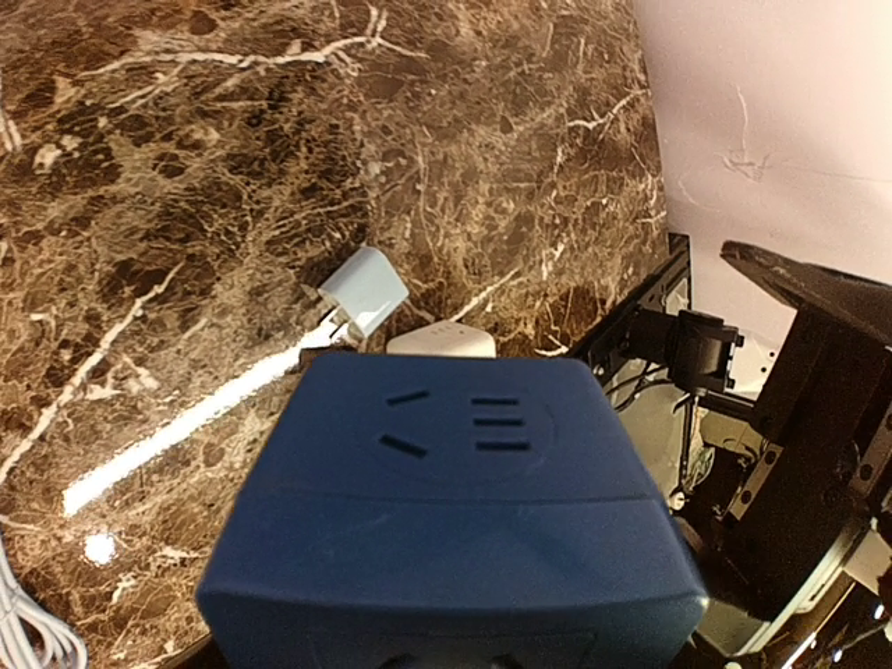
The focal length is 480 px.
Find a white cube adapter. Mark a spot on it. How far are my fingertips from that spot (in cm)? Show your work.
Where the fingertips would meet: pixel (445, 589), depth ≈ 9.2 cm
White cube adapter: pixel (367, 289), depth ≈ 29.0 cm
Ahead = object depth - fingertip depth = 29.0 - 9.2 = 19.8 cm
Right of the fingertips ≈ -4.3 cm
Down from the fingertips ≈ -8.3 cm
Distance = √(ahead² + right² + down²) = √(19.8² + (-4.3)² + (-8.3)²) = 21.9 cm
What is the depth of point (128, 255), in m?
0.22
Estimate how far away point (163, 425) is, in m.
0.25
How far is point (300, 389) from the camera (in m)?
0.08
